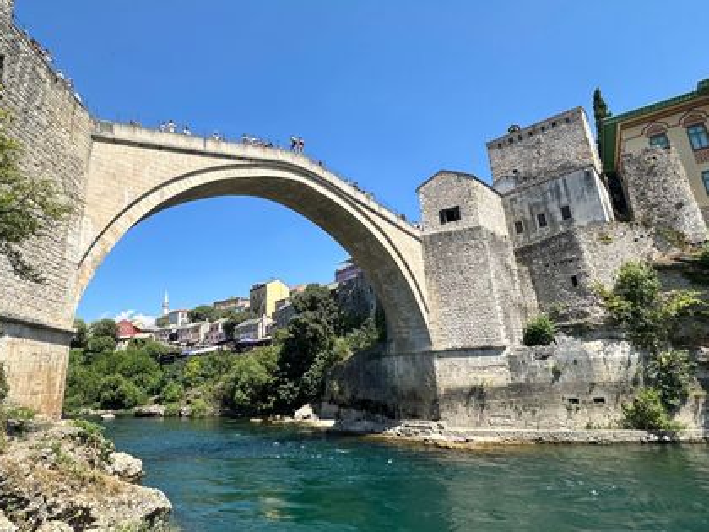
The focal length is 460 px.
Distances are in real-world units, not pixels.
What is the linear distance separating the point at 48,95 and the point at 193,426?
64.6 ft

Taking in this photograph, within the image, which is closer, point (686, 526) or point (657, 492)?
point (686, 526)

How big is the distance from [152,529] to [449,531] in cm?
415

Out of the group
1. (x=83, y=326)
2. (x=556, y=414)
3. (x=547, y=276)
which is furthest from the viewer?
(x=83, y=326)

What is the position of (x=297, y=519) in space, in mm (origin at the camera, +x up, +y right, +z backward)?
(-4144, -962, -7360)

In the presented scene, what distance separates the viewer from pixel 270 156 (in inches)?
549

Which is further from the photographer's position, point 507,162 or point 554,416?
point 507,162

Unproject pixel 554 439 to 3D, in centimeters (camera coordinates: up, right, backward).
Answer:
(-537, 603, -1494)

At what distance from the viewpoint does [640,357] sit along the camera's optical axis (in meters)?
15.0

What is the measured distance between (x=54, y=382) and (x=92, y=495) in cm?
404

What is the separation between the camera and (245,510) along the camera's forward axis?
304 inches

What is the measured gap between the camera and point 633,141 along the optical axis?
835 inches

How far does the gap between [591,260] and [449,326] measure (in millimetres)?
5499

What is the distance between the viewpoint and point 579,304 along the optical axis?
17.7 meters

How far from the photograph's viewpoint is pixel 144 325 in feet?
225

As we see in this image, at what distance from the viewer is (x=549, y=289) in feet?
61.1

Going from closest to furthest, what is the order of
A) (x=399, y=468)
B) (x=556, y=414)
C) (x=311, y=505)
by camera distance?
(x=311, y=505) → (x=399, y=468) → (x=556, y=414)

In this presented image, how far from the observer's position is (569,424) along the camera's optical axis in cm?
1522

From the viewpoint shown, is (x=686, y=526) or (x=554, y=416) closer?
(x=686, y=526)

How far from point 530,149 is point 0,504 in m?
27.5

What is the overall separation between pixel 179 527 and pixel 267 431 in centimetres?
1496

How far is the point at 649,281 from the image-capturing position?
1593cm

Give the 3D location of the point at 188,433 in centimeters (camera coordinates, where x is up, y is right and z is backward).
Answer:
(-784, -786, -2046)
